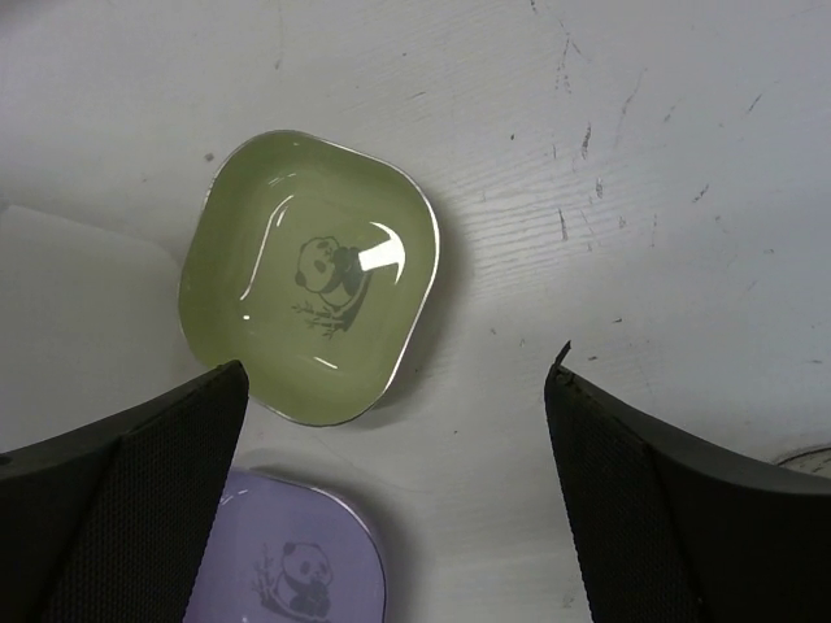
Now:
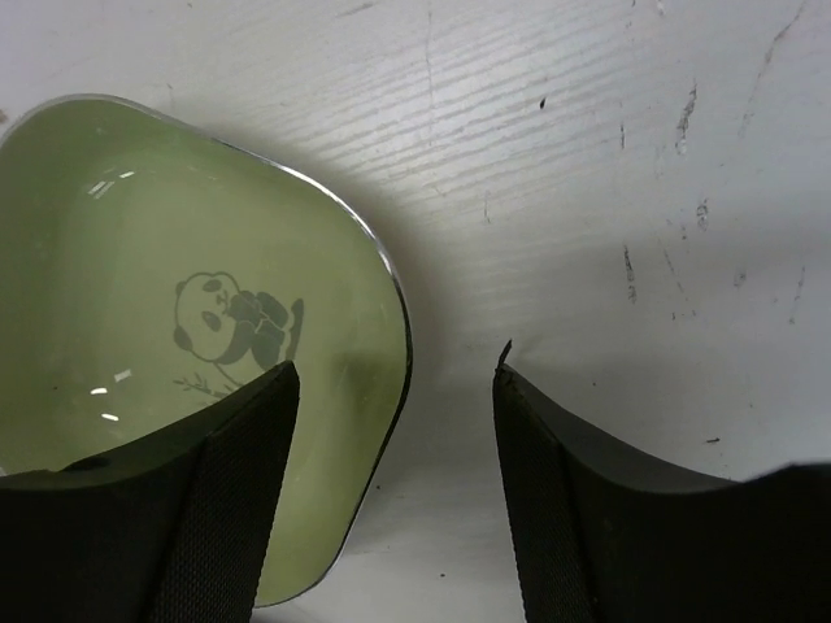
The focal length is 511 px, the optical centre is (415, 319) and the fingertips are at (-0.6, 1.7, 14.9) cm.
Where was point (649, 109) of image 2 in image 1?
[567, 137]
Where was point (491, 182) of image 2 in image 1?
[486, 178]
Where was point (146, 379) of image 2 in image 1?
[274, 306]
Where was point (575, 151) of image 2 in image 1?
[530, 160]
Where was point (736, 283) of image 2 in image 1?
[621, 225]
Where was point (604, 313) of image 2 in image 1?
[550, 248]
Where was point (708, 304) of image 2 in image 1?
[607, 239]
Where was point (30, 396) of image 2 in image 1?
[208, 311]
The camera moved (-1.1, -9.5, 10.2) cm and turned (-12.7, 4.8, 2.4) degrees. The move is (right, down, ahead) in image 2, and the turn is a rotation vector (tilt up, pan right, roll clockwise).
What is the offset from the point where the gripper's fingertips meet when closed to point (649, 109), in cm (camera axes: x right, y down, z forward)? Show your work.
Match in image 1: (567, 137)
Lens distortion: small
Without the rotation = (567, 137) rotated by (12.7, -4.8, -2.4) degrees = (525, -4)
Disparity in x = 525 − 649 = -124 px
Pixels from centre = 525 − 415 = 110 px
Depth = (focal length × move right − pixels from centre × move ahead) ÷ disparity = (511 × (-1.1) − 110 × 10.2) ÷ (-124) = (-562.1 − 1122) ÷ (-124) = -1684.1 ÷ (-124) = 13.6 cm
Right of the camera = (x − centre x) × depth ÷ focal length = (649 − 415) × 13.6 ÷ 511 = 6.2 cm
Down from the camera = (y − centre y) × depth ÷ focal length = (109 − 319) × 13.6 ÷ 511 = -5.6 cm
From the fingertips = (right, down, depth) − fingertips = (6.2, -5.6, 13.6) − (-0.6, 1.7, 14.9) = (6.8, -7.3, -1.3) cm
If I closed now, would that point be between the fingertips? no
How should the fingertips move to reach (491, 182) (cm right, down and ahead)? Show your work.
Match in image 1: (486, 178)
Lens distortion: small
Without the rotation = (486, 178) rotated by (12.7, -4.8, -2.4) degrees = (438, 45)
Disparity in y = 45 − 182 = -137 px
Pixels from centre = 45 − 319 = -274 px
Depth = (focal length × move down − pixels from centre × move ahead) ÷ disparity = (511 × (-9.5) − (-274) × 10.2) ÷ (-137) = (-4854.5 − (-2794.8)) ÷ (-137) = -2059.7 ÷ (-137) = 15.0 cm
Right of the camera = (x − centre x) × depth ÷ focal length = (491 − 415) × 15.0 ÷ 511 = 2.2 cm
Down from the camera = (y − centre y) × depth ÷ focal length = (182 − 319) × 15.0 ÷ 511 = -4.0 cm
From the fingertips = (right, down, depth) − fingertips = (2.2, -4.0, 15.0) − (-0.6, 1.7, 14.9) = (2.8, -5.7, 0.1) cm
If I closed now, would that point be between the fingertips? no
